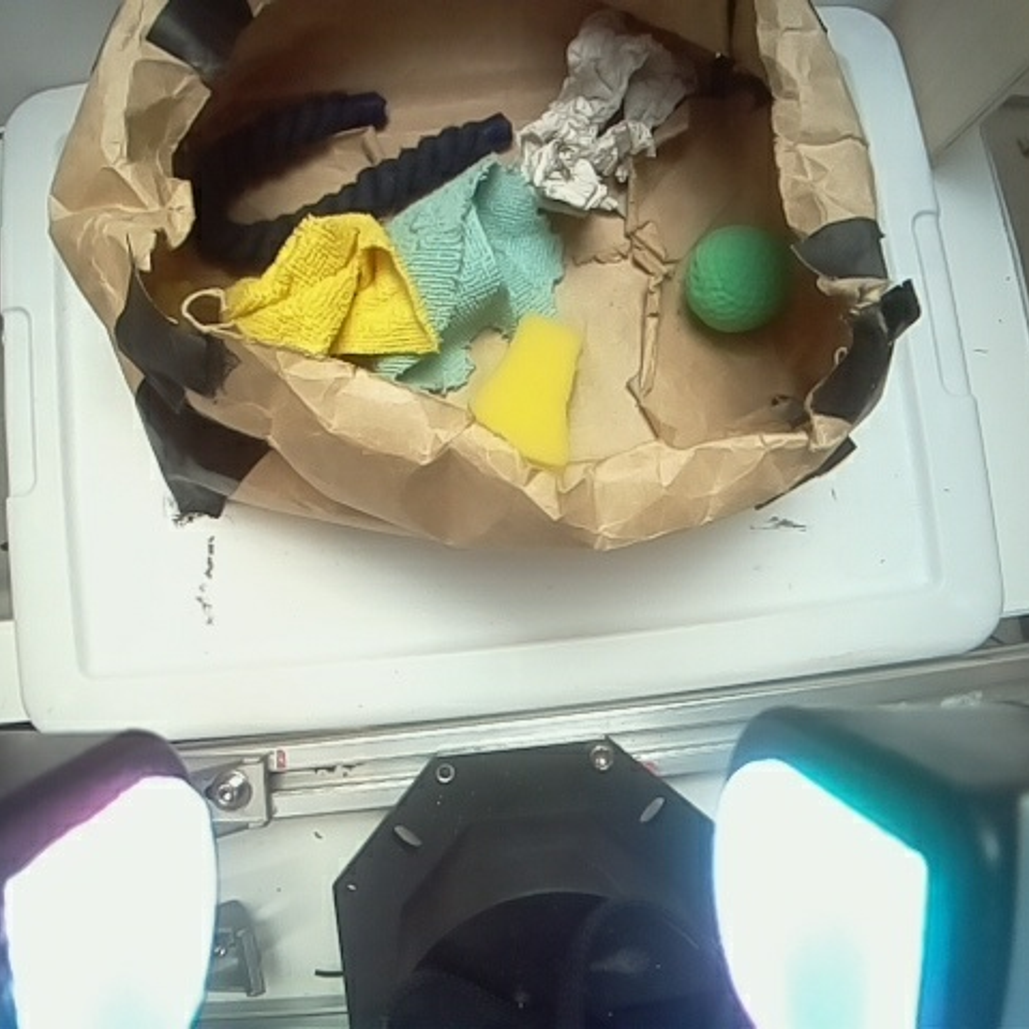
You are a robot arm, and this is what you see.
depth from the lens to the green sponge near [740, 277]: 10 inches
